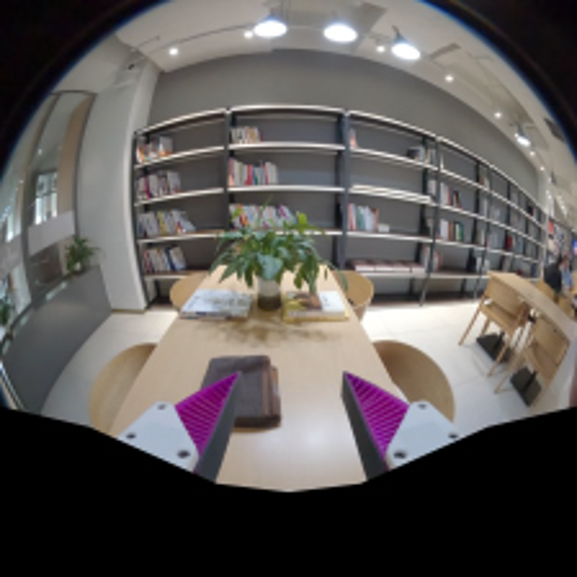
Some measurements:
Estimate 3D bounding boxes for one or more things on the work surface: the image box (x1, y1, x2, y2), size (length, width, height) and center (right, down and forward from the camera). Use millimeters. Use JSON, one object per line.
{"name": "dark brown folded cloth", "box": [201, 355, 281, 428], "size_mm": [181, 165, 55], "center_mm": [-111, 227, 452]}

